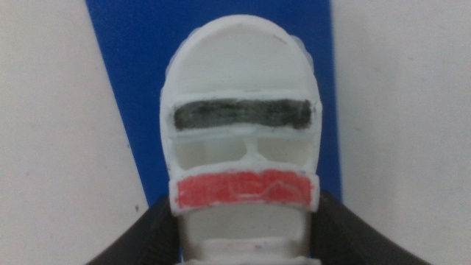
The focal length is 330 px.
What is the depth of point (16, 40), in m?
0.133
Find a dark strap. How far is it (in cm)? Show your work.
Position in the image: (243, 115)
Edge pixels: (172, 115), (311, 112)
Size in pixels = sqrt((311 - 172)**2 + (115 - 112)**2) = 139 px
Actual size ~ 4.0 cm
Distance from the camera = focal length * actual size / size in pixels = 330 * 4.0 / 139 = 9.5 cm
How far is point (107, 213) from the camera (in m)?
0.167
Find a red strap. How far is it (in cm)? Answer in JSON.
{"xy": [244, 191], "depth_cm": 8.9}
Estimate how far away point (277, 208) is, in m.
0.092
